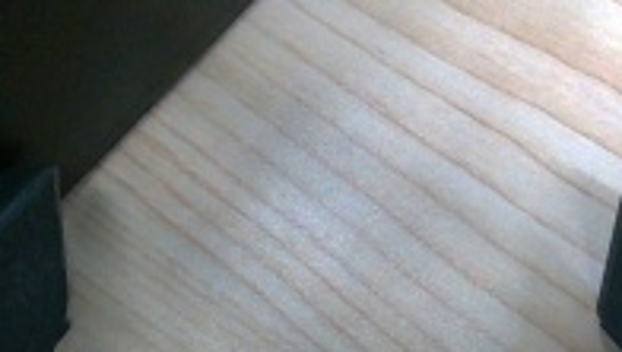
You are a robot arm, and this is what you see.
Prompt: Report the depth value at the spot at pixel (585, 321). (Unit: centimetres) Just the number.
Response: 10.3

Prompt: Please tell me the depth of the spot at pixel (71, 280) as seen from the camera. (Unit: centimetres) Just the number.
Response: 10.1

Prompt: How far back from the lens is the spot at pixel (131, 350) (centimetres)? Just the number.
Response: 9.7

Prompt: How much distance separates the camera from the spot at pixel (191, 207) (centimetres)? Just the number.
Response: 10.8

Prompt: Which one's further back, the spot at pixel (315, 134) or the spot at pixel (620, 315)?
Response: spot at pixel (315, 134)

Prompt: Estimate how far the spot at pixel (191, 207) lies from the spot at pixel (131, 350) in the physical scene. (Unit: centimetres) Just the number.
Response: 2.4

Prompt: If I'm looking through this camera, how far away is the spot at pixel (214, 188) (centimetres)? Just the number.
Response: 11.0

